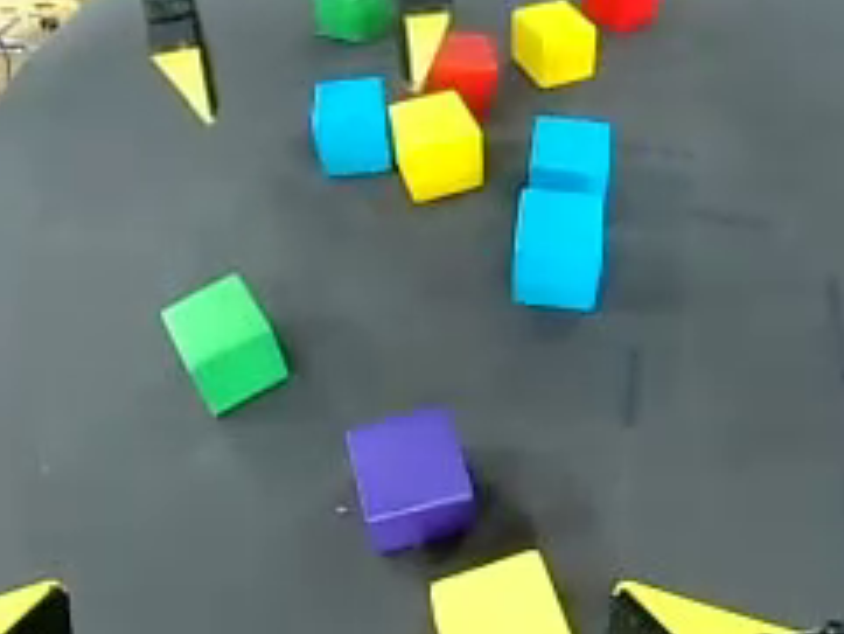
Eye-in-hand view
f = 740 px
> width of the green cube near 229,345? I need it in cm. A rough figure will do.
3 centimeters
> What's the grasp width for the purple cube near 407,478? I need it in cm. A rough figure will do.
3 centimeters
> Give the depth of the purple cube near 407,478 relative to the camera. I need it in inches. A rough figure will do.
8 inches
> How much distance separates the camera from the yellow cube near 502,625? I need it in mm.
171 millimeters
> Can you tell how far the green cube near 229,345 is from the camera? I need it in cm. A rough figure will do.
23 centimeters
